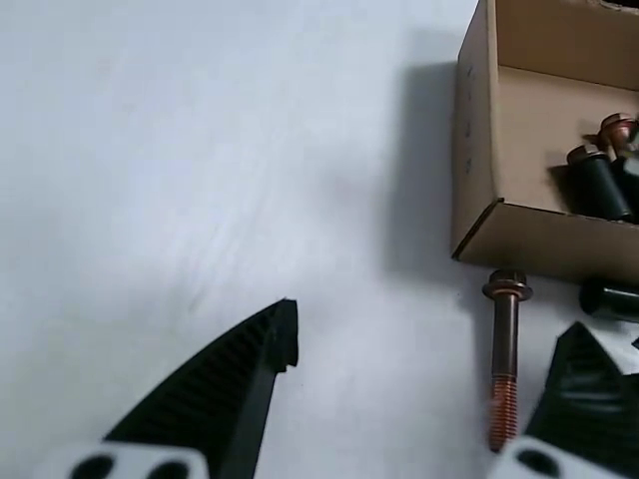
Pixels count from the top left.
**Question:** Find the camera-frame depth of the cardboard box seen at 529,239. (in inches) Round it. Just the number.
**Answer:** 8

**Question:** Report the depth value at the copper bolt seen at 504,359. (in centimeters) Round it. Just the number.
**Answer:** 18

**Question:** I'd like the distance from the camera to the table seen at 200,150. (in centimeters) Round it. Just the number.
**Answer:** 24

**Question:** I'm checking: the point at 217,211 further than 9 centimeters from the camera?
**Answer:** yes

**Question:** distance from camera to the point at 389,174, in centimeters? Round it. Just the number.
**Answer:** 24

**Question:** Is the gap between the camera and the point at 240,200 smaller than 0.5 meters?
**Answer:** yes

